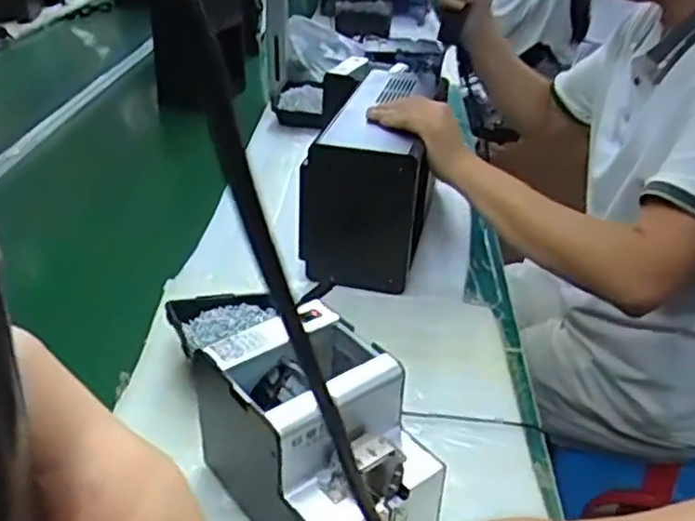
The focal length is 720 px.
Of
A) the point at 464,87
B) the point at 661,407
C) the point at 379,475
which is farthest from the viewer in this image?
the point at 464,87

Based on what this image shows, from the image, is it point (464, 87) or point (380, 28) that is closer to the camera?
point (464, 87)

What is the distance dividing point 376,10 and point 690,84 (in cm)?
146.2

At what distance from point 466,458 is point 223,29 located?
1306 mm

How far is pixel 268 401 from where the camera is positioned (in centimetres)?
62.3

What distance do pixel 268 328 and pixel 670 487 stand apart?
841 mm

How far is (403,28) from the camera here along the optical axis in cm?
231.6

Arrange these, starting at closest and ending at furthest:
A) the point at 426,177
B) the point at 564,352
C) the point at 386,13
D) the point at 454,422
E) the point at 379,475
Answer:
the point at 379,475, the point at 454,422, the point at 426,177, the point at 564,352, the point at 386,13

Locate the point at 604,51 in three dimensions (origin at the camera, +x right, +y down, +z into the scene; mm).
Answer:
(373, -304, 1058)

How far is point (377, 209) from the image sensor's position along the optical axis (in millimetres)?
922

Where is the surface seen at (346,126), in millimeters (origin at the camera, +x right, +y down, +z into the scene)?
(-1, -171, 913)

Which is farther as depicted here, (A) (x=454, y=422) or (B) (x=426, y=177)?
(B) (x=426, y=177)

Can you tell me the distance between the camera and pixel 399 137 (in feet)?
2.912

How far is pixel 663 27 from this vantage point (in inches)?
36.47

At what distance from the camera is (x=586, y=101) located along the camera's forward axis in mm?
1158

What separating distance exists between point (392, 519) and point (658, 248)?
17.41 inches

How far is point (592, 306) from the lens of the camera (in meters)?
1.051

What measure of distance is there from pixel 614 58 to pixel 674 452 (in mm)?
577

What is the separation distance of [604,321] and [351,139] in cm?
46.7

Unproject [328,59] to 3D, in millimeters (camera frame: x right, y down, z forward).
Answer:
(-44, -472, 1682)

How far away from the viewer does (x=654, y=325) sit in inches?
39.09

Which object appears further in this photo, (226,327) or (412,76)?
(412,76)

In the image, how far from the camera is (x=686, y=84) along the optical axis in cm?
84.2
